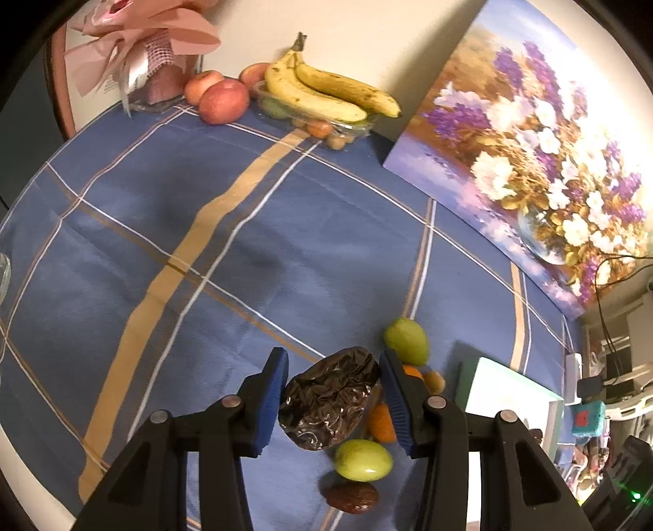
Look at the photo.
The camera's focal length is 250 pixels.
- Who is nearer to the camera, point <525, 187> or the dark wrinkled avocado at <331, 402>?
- The dark wrinkled avocado at <331, 402> is in front.
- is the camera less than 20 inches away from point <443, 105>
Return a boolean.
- True
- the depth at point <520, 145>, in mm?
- Looks like 238 millimeters.
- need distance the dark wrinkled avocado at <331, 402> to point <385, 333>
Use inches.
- Around 5.6 inches, point to point.
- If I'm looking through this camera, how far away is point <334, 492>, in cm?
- I'd estimate 15.9 centimeters.
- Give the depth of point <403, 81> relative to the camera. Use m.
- Estimated at 0.290 meters.
